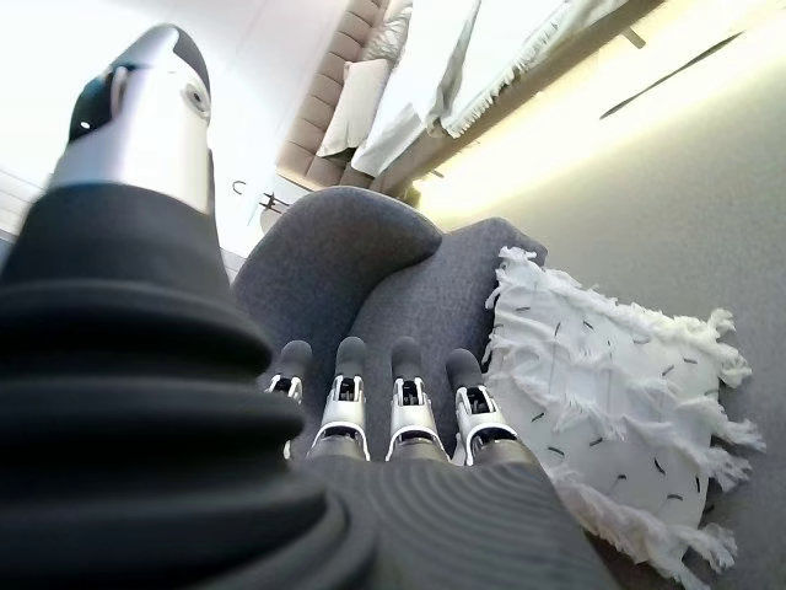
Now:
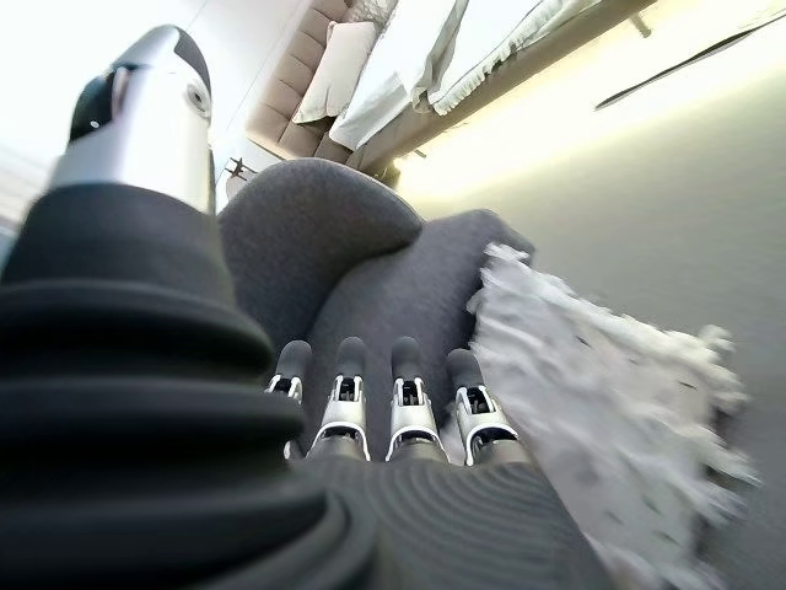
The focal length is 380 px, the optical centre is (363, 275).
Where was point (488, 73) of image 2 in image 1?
[495, 96]
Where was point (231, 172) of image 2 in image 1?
[265, 206]
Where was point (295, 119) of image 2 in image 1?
[319, 153]
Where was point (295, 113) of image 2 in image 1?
[319, 148]
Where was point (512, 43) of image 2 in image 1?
[515, 67]
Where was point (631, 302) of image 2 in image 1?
[641, 294]
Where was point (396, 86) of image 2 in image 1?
[410, 115]
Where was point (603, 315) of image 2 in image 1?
[609, 303]
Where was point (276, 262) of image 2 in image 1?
[312, 280]
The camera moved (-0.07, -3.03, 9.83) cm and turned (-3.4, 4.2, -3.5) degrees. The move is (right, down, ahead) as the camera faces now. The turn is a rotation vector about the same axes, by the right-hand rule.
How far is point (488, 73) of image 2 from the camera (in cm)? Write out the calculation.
Match in image 1: (495, 96)
Lens distortion: small
Without the rotation = (495, 96) rotated by (3.4, -4.2, 3.5) degrees = (479, 80)
Disparity in x = 479 - 488 = -9 px, too small to triangulate
Depth by eye ≈ 123.7 cm
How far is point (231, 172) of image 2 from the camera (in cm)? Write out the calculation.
Match in image 1: (265, 206)
Lens distortion: small
Without the rotation = (265, 206) rotated by (3.4, -4.2, 3.5) degrees = (238, 174)
Disparity in x = 238 - 231 = 7 px, too small to triangulate
Depth by eye ≈ 217.0 cm
